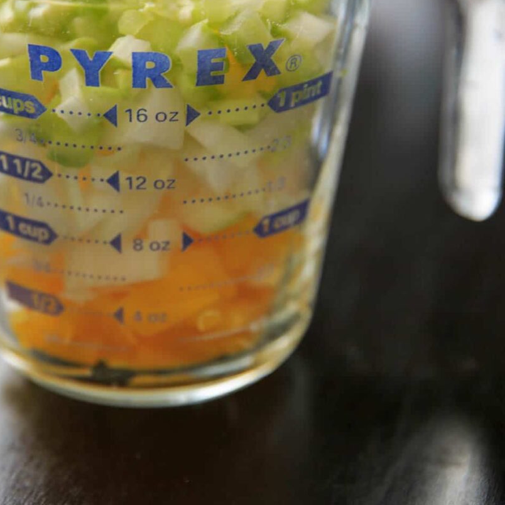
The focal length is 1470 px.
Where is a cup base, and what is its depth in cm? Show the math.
Position in the image: (157, 382)
Edges: (14, 367), (294, 348)
Size in pixels = sqrt((294 - 14)**2 + (367 - 348)**2) = 281 px
Physical size ~ 7.2 cm
Distance = focal length * physical size / size in pixels = 1470 * 7.2 / 281 = 37.7 cm
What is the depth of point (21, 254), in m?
0.362
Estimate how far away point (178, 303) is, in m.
0.357
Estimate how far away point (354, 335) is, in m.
0.402
